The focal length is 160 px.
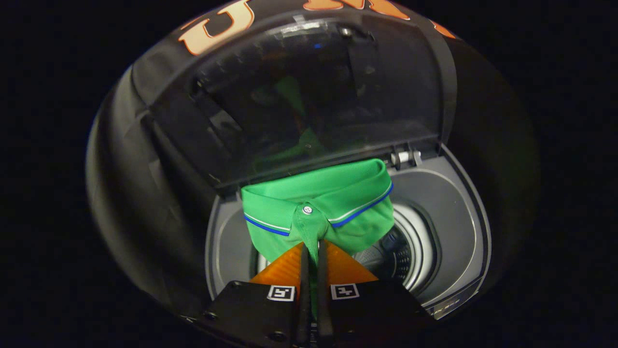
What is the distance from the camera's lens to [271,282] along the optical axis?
0.241 ft

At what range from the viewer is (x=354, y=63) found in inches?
11.00

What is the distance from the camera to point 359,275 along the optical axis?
0.080 m

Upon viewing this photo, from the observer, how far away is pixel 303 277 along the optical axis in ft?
0.270

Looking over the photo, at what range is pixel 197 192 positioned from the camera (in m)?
0.550

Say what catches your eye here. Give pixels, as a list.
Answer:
- green polo shirt [318, 203]
- steel drum [391, 258]
- top-loading washing machine [444, 212]
- metal hinge [405, 157]
